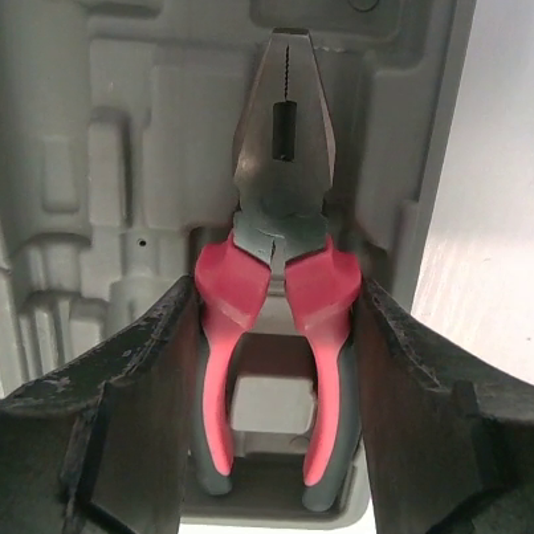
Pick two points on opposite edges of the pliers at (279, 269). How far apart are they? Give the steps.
Physical size ~ 4.2 cm
Edge pixels: (195, 267), (359, 271)
Apparent size = sqrt((359 - 195)**2 + (271 - 267)**2) = 164 px
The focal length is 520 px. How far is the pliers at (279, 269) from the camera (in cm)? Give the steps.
Depth = focal length * physical size / apparent size = 520 * 4.2 / 164 = 13.3 cm
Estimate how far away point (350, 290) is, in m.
0.130
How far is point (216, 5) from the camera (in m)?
0.129
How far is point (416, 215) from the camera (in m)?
0.138
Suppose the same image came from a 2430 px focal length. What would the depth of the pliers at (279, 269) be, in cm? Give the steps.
Depth = focal length * physical size / apparent size = 2430 * 4.2 / 164 = 62.2 cm
